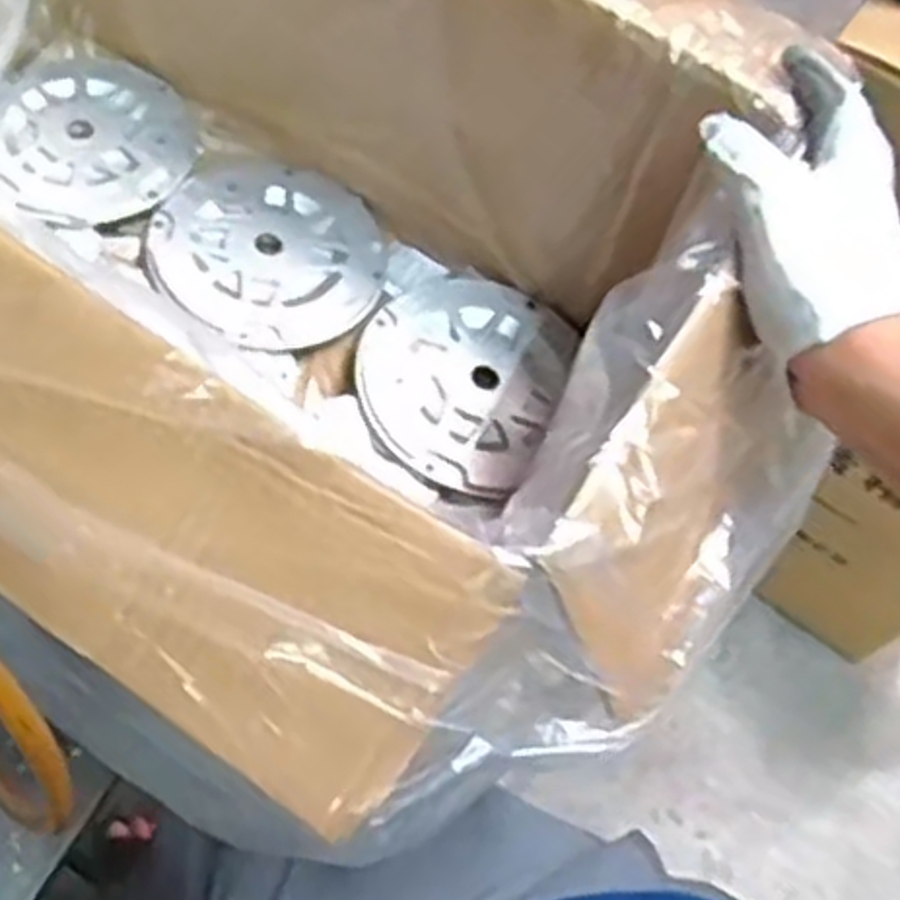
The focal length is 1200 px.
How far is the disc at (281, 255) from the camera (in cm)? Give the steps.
Opposite edges: (143, 255), (389, 255)
Real span ≈ 14.5 cm
Apparent span = 389 - 143 = 246 px
Distance = focal length * real span / apparent span = 1200 * 14.5 / 246 = 70.7 cm
